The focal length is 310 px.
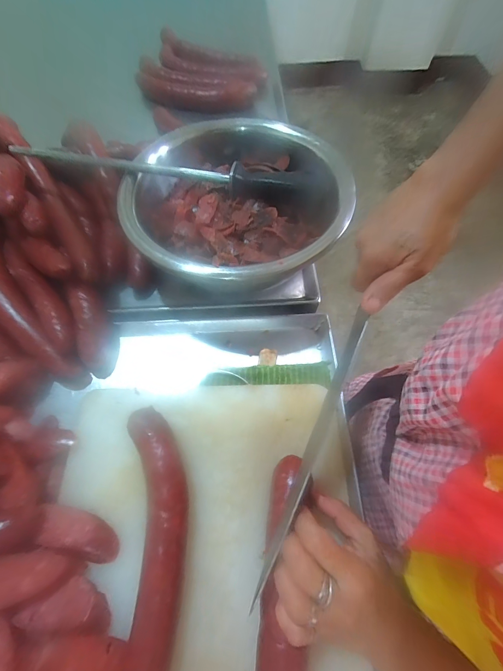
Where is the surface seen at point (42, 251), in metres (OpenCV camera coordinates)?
(-0.261, -0.105, 0.386)

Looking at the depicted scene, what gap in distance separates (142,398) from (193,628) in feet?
0.71

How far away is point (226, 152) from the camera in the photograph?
1.711 feet

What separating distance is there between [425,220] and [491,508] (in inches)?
8.30

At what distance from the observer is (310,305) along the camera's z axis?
0.42 meters

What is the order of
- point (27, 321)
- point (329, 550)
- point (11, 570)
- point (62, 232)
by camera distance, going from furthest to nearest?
point (62, 232) → point (27, 321) → point (11, 570) → point (329, 550)

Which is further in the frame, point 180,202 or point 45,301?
point 180,202

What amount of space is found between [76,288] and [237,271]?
0.698ft

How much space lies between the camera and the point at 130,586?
0.28m

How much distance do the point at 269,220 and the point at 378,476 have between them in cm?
30.8

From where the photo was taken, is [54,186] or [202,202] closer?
[202,202]

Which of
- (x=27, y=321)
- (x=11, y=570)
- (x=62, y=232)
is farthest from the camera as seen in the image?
(x=62, y=232)

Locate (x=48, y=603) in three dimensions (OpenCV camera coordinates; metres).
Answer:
(-0.171, 0.227, 0.260)

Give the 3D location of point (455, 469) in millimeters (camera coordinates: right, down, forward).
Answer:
(124, 81, 188)

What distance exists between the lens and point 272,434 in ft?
1.13

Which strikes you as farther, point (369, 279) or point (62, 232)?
point (62, 232)

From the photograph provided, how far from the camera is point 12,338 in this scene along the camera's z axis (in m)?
0.38

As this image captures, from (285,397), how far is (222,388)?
7.5 centimetres

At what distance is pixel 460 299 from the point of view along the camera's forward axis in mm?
1324

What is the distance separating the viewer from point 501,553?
0.15 meters

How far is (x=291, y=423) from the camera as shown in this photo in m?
0.35

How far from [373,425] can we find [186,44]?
2.654 ft

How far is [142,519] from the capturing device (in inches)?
11.74
